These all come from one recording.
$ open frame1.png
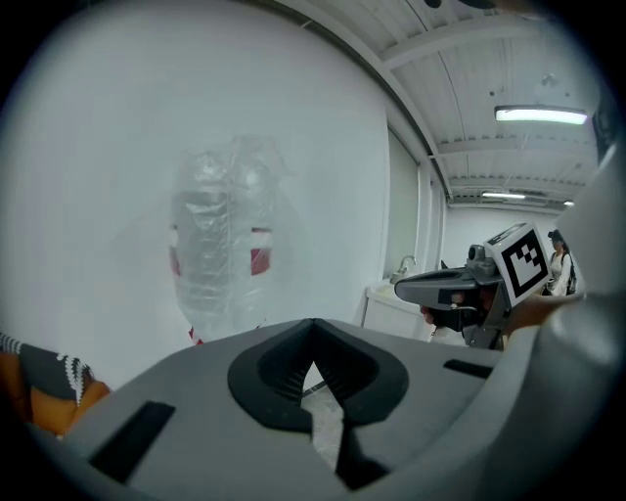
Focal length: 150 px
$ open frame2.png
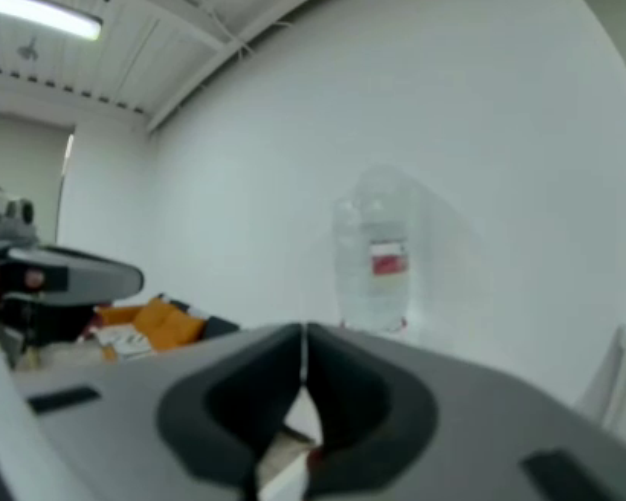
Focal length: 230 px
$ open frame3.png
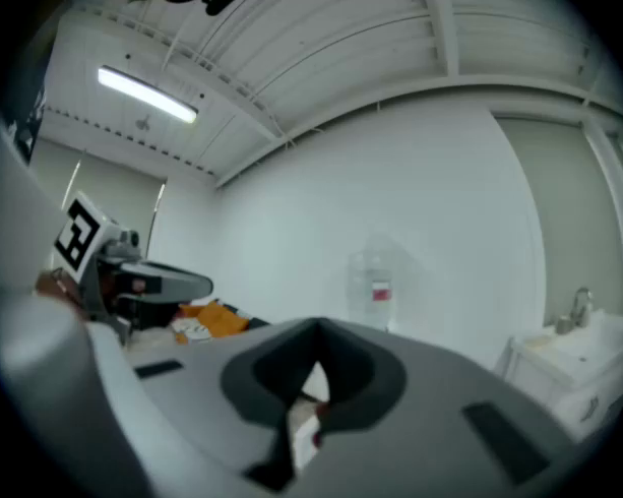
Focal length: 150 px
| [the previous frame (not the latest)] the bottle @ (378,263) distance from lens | 66.9 cm |
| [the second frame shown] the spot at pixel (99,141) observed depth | 203.9 cm |
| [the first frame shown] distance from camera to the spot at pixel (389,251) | 147.4 cm |
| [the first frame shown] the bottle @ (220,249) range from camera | 24.9 cm |
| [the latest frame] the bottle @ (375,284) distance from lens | 70.8 cm |
